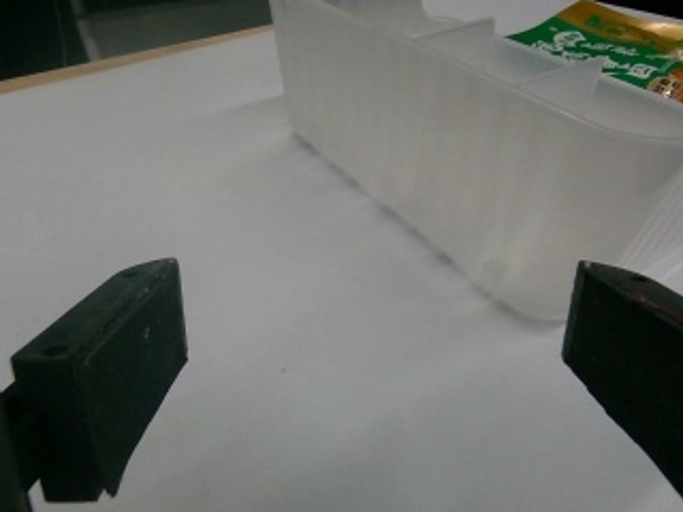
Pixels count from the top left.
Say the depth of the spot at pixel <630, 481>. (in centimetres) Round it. 15 centimetres
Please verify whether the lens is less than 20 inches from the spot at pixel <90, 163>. yep
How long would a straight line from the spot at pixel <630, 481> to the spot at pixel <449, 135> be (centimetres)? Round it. 14 centimetres
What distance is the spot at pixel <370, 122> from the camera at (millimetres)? 228 millimetres
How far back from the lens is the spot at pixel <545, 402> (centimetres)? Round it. 17 centimetres
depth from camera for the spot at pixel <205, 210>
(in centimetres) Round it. 25 centimetres
